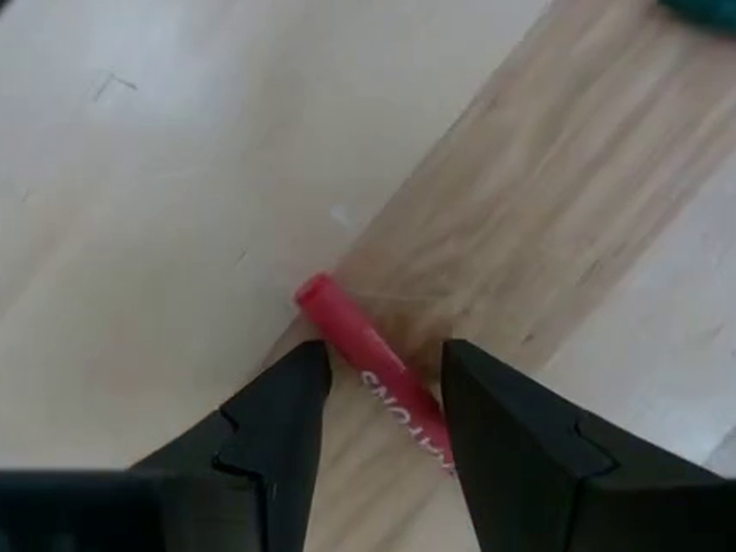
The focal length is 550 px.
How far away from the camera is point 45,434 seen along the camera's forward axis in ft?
0.325

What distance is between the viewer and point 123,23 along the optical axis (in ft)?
0.269

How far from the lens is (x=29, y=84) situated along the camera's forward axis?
83 millimetres

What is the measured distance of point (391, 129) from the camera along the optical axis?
0.291 ft

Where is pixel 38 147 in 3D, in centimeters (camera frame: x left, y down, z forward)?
(5.4, -2.1, 8.6)

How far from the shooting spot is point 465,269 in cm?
9.6

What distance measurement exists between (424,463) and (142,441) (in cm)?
5.3

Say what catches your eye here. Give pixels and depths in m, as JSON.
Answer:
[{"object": "red crayon", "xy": [371, 375], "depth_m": 0.096}]

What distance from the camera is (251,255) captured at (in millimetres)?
93

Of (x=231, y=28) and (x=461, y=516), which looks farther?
(x=461, y=516)

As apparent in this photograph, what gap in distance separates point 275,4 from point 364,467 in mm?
82

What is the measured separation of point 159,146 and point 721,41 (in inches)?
3.54

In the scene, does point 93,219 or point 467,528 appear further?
point 467,528

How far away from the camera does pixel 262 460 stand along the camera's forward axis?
61 mm

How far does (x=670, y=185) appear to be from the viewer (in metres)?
0.094

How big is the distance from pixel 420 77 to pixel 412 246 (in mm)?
27

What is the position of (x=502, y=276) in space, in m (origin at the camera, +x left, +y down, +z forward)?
(-0.023, 0.000, 0.096)
